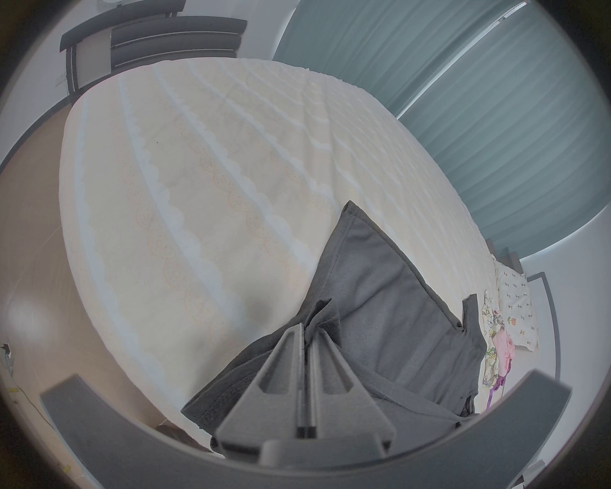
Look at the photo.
Could you estimate how far the spot at pixel column 202, row 162 is from the camera? Answer in centimeters. Answer: Seen from the camera, the spot at pixel column 202, row 162 lies at a depth of 14.4 centimeters.
Which sits closer to the camera, the spot at pixel column 370, row 231 or the spot at pixel column 168, row 252, in this frame? Answer: Out of the spot at pixel column 370, row 231 and the spot at pixel column 168, row 252, closest to the camera is the spot at pixel column 168, row 252.
Estimate the camera's range to the spot at pixel column 291, row 307. Answer in centimeters. Answer: The spot at pixel column 291, row 307 has a depth from the camera of 13.2 centimeters.
Of the spot at pixel column 218, row 219 and the spot at pixel column 275, row 174, is the latter farther from the camera? Reply YES or NO. Answer: YES
How far is the spot at pixel column 202, row 162 from the spot at pixel column 275, row 174? Answer in centimeters. Answer: The actual distance between the spot at pixel column 202, row 162 and the spot at pixel column 275, row 174 is close to 8.2 centimeters.
From the camera, how far is the spot at pixel column 265, row 289? Answer in centimeters. Answer: In camera coordinates, the spot at pixel column 265, row 289 has a depth of 12.9 centimeters.
